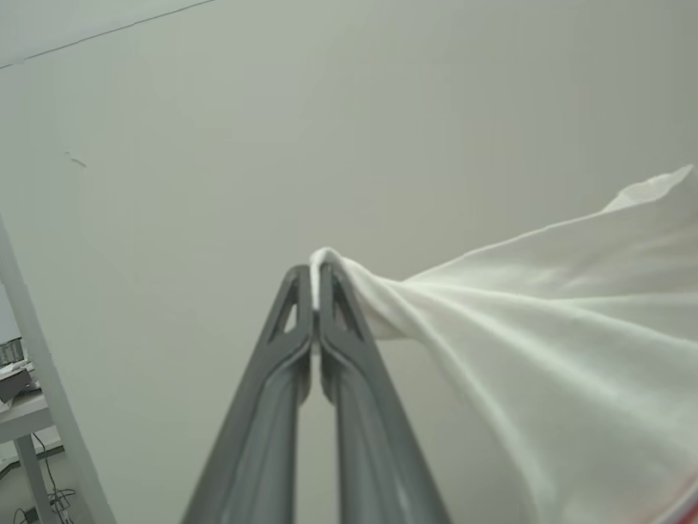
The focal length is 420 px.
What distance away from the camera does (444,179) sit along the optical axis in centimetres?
44.1

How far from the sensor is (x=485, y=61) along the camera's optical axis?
16.73 inches

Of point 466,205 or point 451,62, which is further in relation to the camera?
point 466,205

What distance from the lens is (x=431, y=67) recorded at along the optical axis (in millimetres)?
411

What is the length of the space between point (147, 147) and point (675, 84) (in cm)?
57.1

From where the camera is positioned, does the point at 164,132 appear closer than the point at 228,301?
Yes

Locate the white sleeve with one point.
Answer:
(564,342)

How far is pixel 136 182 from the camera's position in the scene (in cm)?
37.9

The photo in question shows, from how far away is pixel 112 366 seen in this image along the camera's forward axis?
40.6 centimetres

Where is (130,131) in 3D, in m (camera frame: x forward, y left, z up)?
(0.369, 0.205, 0.123)

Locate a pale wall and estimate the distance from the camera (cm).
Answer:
[349, 126], 40.2 cm

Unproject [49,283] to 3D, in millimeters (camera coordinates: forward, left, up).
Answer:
(390, 304, -22)

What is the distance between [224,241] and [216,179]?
0.201 ft

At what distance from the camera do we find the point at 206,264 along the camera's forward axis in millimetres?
401

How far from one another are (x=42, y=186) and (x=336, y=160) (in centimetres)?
28.7

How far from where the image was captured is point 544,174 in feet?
1.54

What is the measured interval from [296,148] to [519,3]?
27.3cm

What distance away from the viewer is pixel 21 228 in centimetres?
38.4
